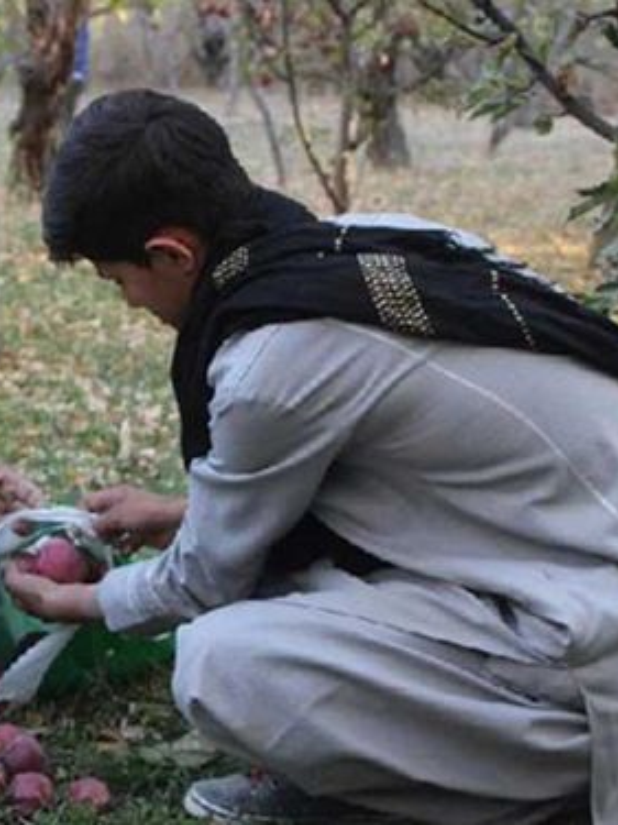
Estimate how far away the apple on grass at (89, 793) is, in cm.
321.7
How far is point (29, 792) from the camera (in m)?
3.180
